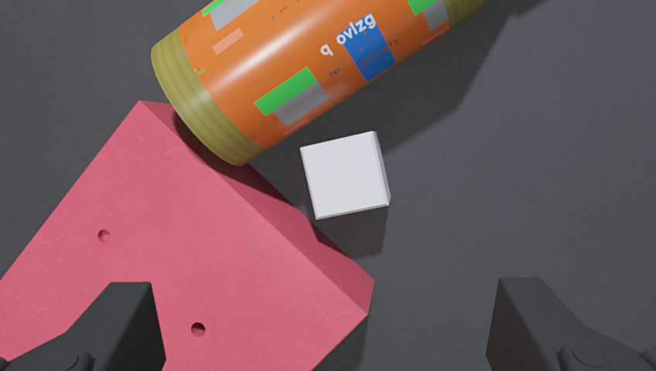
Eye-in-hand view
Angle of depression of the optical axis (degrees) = 79
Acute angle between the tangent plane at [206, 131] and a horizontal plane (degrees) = 32
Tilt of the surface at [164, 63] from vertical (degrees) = 63
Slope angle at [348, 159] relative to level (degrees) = 0
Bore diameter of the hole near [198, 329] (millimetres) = 7
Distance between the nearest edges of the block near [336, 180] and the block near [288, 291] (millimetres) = 11
